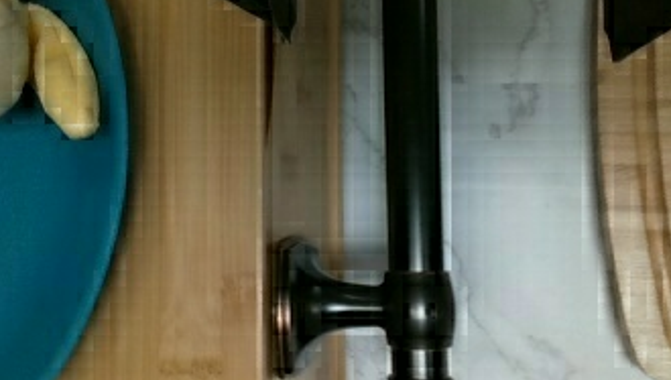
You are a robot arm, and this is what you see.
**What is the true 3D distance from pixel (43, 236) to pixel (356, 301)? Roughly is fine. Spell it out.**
twelve centimetres

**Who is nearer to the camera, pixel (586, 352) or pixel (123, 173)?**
pixel (123, 173)

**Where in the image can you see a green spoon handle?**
not found

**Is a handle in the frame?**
yes

